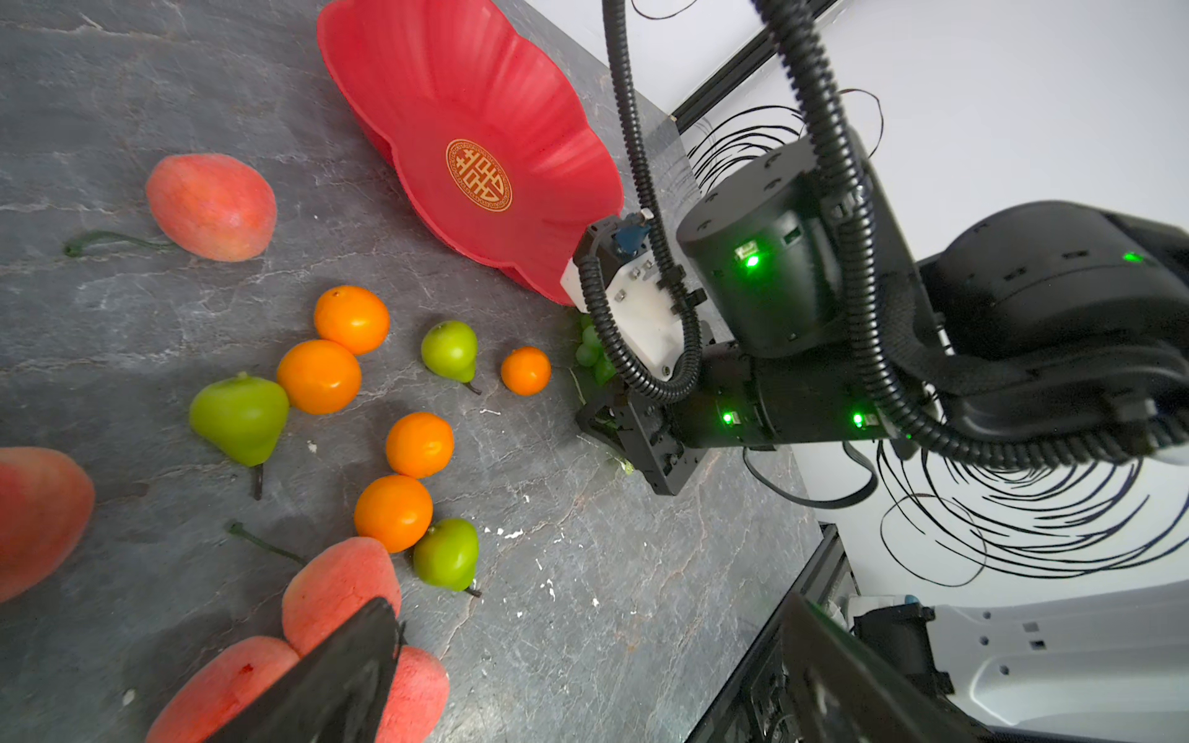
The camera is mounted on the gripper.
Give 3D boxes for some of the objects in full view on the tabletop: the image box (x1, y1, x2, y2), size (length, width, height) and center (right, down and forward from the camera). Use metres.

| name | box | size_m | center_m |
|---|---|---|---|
| green pear | [189, 372, 289, 467] | [0.029, 0.026, 0.028] | [-0.145, 0.019, 0.168] |
| red peach | [146, 154, 277, 262] | [0.037, 0.033, 0.040] | [-0.164, -0.060, 0.179] |
| orange fruit | [277, 340, 362, 414] | [0.031, 0.028, 0.027] | [-0.130, 0.005, 0.193] |
| green pear | [414, 518, 479, 595] | [0.030, 0.025, 0.029] | [-0.077, 0.087, 0.206] |
| orange fruit | [386, 412, 455, 479] | [0.029, 0.028, 0.029] | [-0.093, 0.038, 0.215] |
| green pear | [421, 320, 478, 387] | [0.032, 0.025, 0.029] | [-0.088, -0.008, 0.246] |

